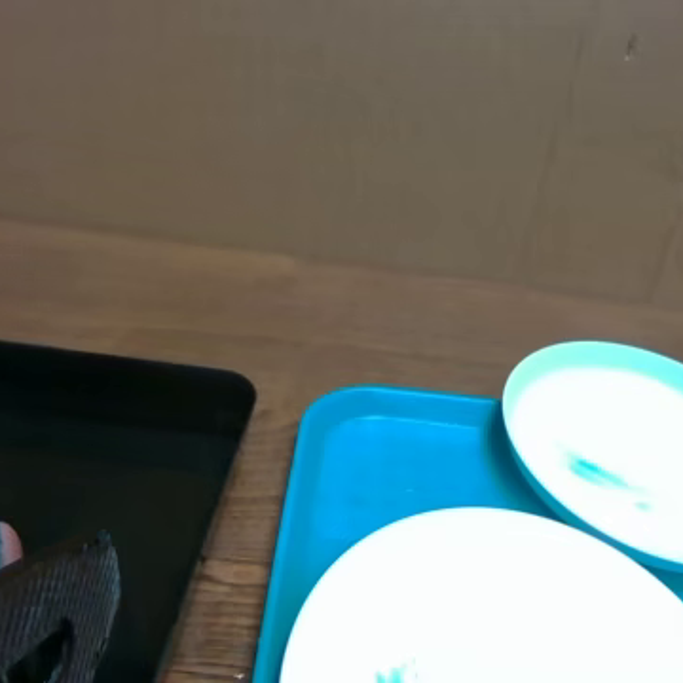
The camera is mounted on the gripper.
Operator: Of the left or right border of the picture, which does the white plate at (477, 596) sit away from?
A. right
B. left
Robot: B.
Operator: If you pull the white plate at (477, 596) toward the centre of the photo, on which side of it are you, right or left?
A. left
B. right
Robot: A.
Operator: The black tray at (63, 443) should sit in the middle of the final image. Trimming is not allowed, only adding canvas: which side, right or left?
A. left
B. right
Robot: A.
